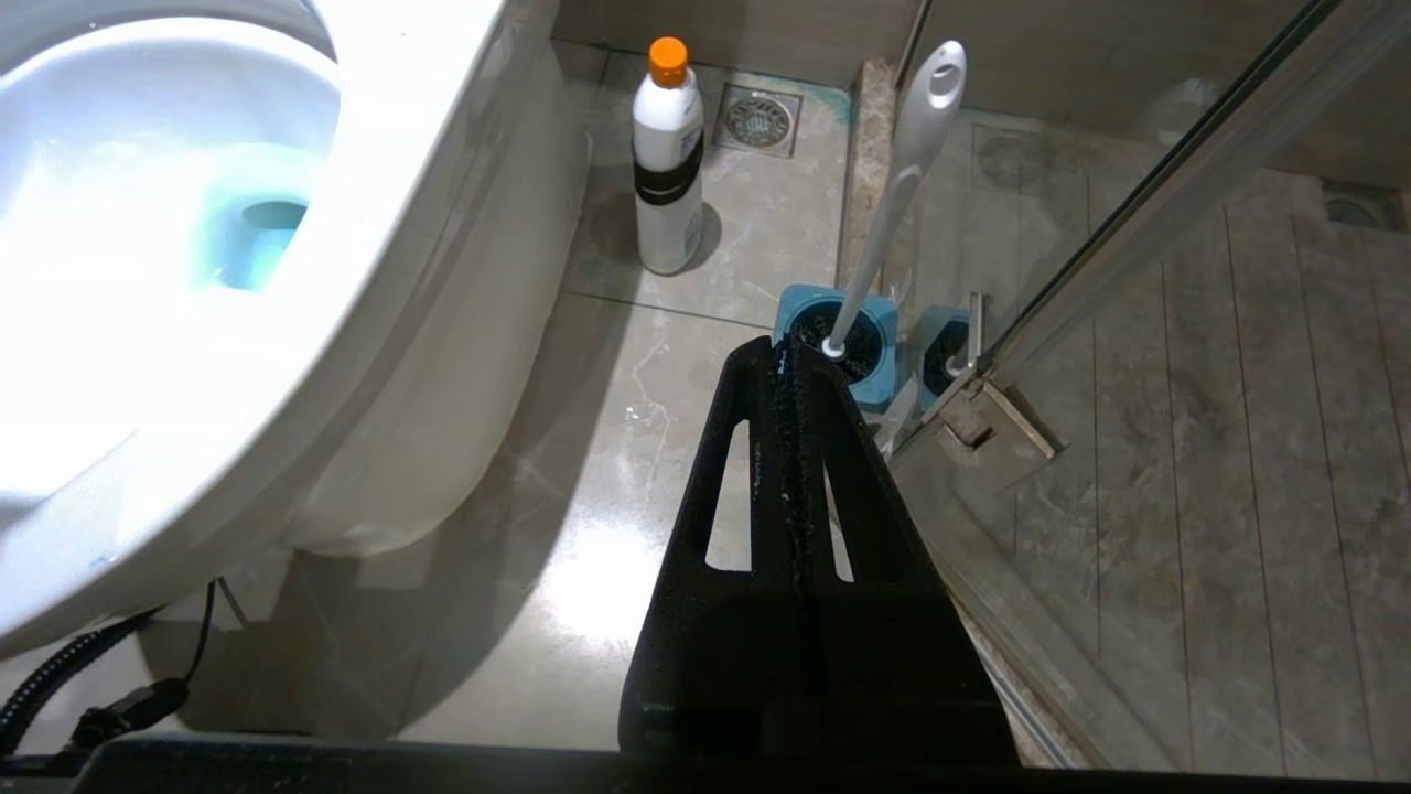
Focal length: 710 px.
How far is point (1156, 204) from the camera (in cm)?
25.3
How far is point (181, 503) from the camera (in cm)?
27.9
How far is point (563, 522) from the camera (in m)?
0.67
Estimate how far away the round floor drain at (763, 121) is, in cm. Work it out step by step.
Physical size ≈ 7.9 cm
Endpoints: (725, 121), (790, 121)
Apparent size = 790 - 725 = 65 px
Depth = focal length * physical size / apparent size = 710 * 7.9 / 65 = 86.3 cm
